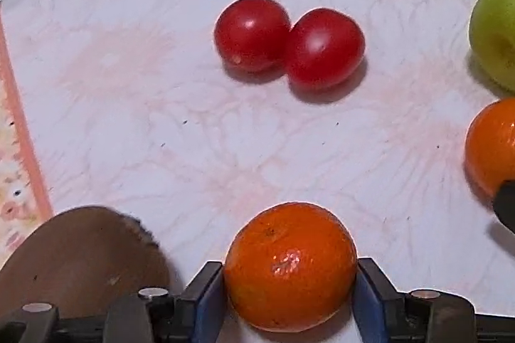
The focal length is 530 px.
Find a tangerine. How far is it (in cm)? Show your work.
Position in the image: (291, 277)
Opposite edges: (224, 267), (356, 267)
Apparent span = 356 − 224 = 132 px
Actual span ≈ 3.5 cm
Depth = focal length × actual span / apparent span = 530 × 3.5 / 132 = 14.1 cm
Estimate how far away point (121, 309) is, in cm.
10.0
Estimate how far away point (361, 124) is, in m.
0.20
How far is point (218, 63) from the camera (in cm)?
22.4
